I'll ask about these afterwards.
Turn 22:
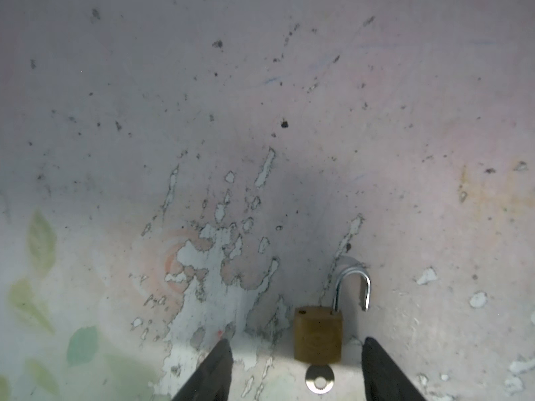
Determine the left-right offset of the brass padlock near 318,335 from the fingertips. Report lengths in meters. Right by 0.011m.
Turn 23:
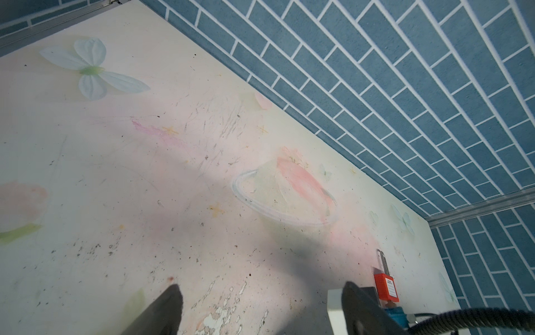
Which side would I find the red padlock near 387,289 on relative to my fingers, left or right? Right.
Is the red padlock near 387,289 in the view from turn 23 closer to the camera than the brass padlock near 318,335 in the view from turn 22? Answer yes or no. No.
